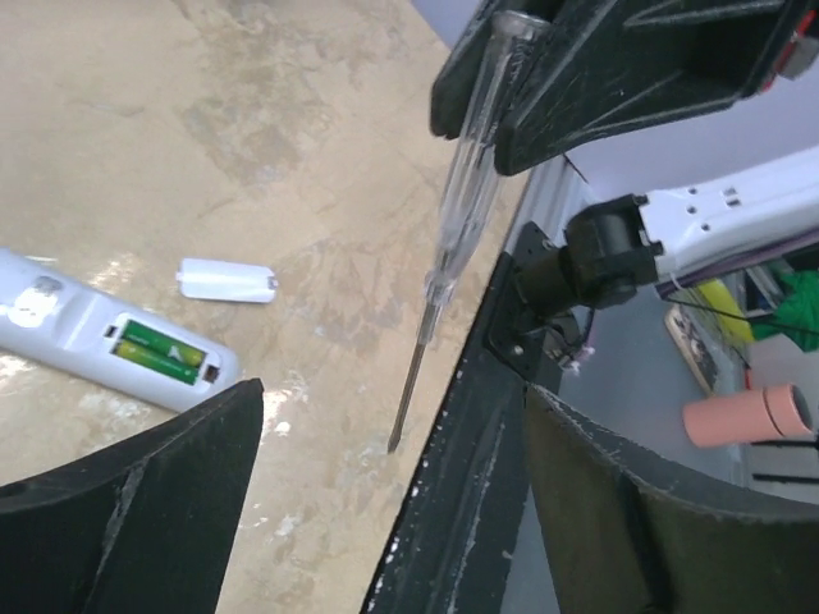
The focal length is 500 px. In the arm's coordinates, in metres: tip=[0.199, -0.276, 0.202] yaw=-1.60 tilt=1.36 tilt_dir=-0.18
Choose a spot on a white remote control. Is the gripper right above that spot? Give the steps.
White remote control: at (64, 325)
Spot straight below the gripper: (199, 474)
Error right in the image ≈ -0.085 m
Error up in the image ≈ 0.061 m
Image right, in the arm's axes = (cos(yaw), sin(yaw)) = (cos(-1.60), sin(-1.60)) = (-0.029, -1.000)
Image up, in the arm's axes = (-sin(yaw), cos(yaw)) = (1.000, -0.029)
Move = error right × image right + error up × image up = -0.085 × (-0.029, -1.000) + 0.061 × (1.000, -0.029) = (0.063, 0.083) m
Target = tip + move = (0.199, -0.276) + (0.063, 0.083) = (0.262, -0.193) m
Distance to move = √(0.063² + 0.083²) = 0.104 m
Lined up (within 0.02 m)? 0.104 ≥ 0.02, so no
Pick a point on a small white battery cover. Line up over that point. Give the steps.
Small white battery cover: at (209, 280)
Spot straight below the gripper: (199, 474)
Error right in the image ≈ -0.018 m
Error up in the image ≈ 0.119 m
Image right, in the arm's axes = (cos(yaw), sin(yaw)) = (cos(-1.60), sin(-1.60)) = (-0.029, -1.000)
Image up, in the arm's axes = (-sin(yaw), cos(yaw)) = (1.000, -0.029)
Move = error right × image right + error up × image up = -0.018 × (-0.029, -1.000) + 0.119 × (1.000, -0.029) = (0.120, 0.015) m
Target = tip + move = (0.199, -0.276) + (0.120, 0.015) = (0.319, -0.261) m
Distance to move = √(0.120² + 0.015²) = 0.121 m
Lined up before moving (within 0.02 m)? 0.121 ≥ 0.02, so no
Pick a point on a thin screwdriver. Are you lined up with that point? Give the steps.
Thin screwdriver: at (474, 182)
Spot straight below the gripper: (199, 474)
Error right in the image ≈ -0.020 m (measured parallel to the ground, though from here the point appears right of the landing spot)
Error up in the image ≈ 0.029 m
Image right, in the arm's axes = (cos(yaw), sin(yaw)) = (cos(-1.60), sin(-1.60)) = (-0.029, -1.000)
Image up, in the arm's axes = (-sin(yaw), cos(yaw)) = (1.000, -0.029)
Move = error right × image right + error up × image up = -0.020 × (-0.029, -1.000) + 0.029 × (1.000, -0.029) = (0.030, 0.019) m
Target = tip + move = (0.199, -0.276) + (0.030, 0.019) = (0.229, -0.257) m
Distance to move = √(0.030² + 0.019²) = 0.036 m
Lined up (within 0.02 m)? 0.036 ≥ 0.02, so no
